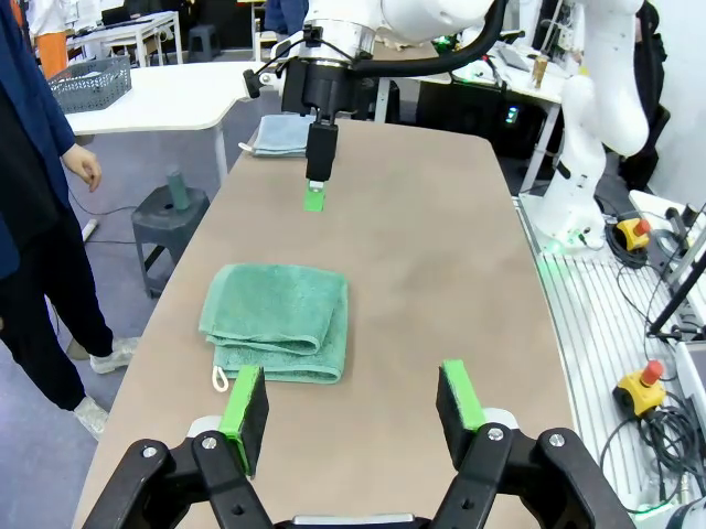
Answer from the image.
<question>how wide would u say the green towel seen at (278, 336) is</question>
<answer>19.6 centimetres.</answer>
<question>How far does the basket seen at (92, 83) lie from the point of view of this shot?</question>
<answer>100.8 centimetres.</answer>
